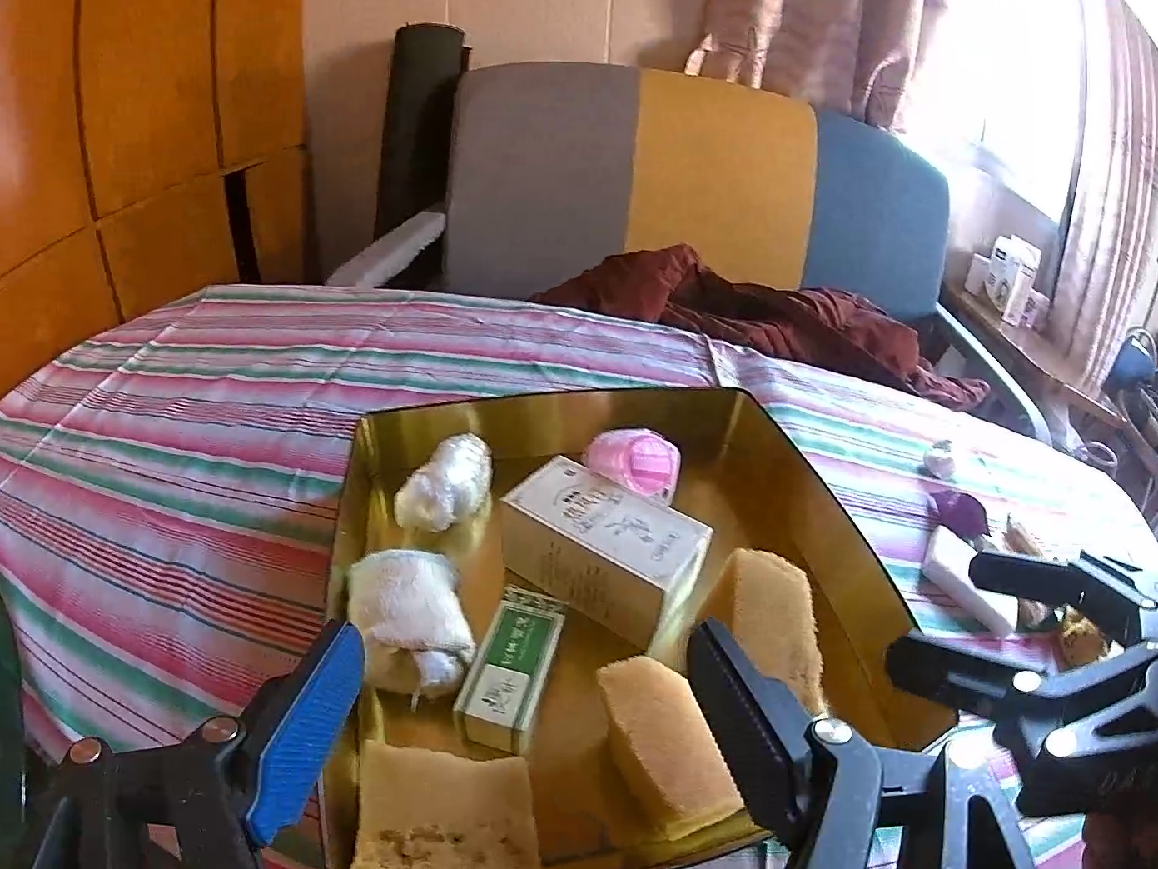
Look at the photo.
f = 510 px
rolled towel position in the image - column 411, row 611
the pink tape roll width (real) - 3.4 centimeters.
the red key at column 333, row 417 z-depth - Can't see any red key.
